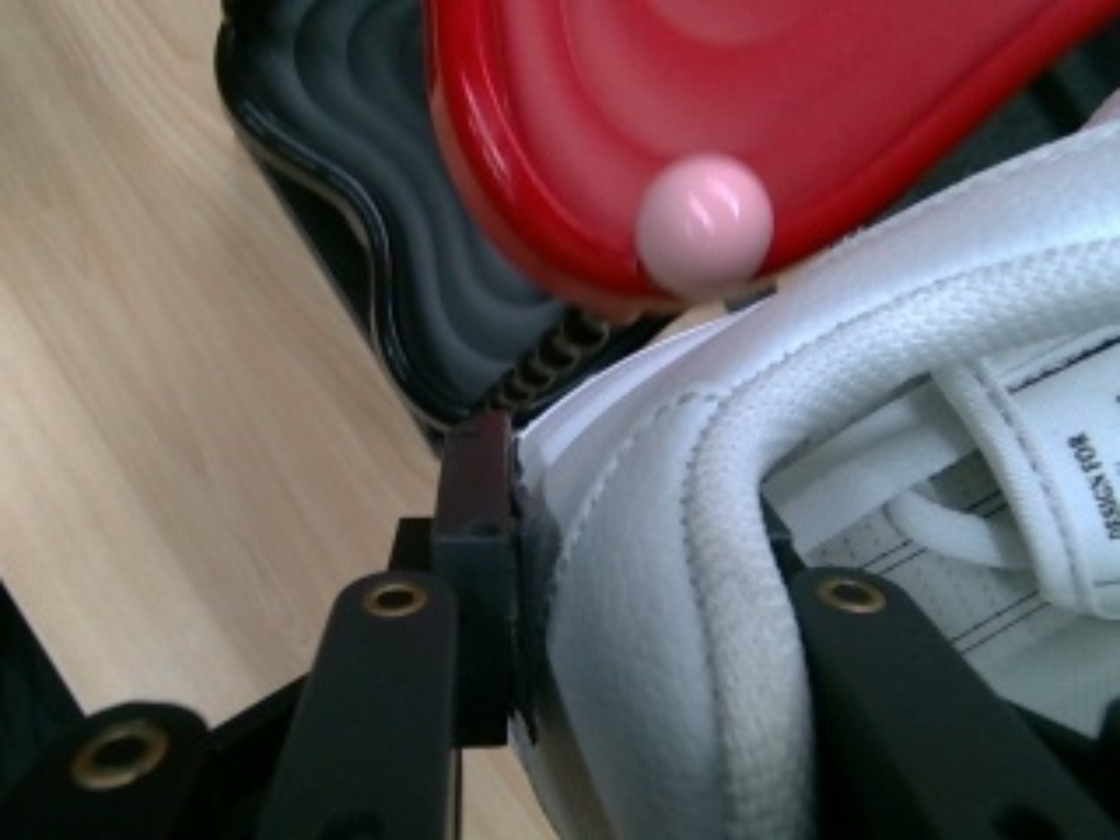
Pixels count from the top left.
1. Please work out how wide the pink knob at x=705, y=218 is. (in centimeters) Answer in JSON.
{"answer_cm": 3.0}
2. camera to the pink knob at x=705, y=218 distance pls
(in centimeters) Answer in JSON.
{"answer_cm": 16.7}
